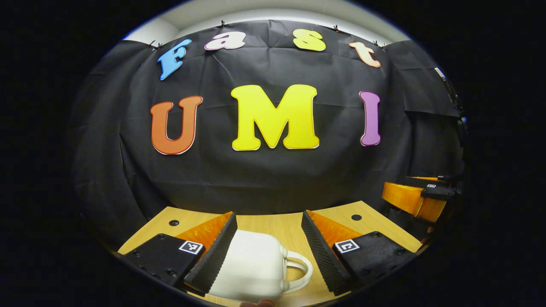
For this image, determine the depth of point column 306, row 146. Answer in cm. 52.5 cm
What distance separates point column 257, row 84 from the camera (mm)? 484 mm
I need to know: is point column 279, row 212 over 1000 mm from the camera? Nope
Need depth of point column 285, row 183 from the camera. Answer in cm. 54.8 cm
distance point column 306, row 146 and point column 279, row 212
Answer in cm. 35.5 cm
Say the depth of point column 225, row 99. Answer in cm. 48.5 cm
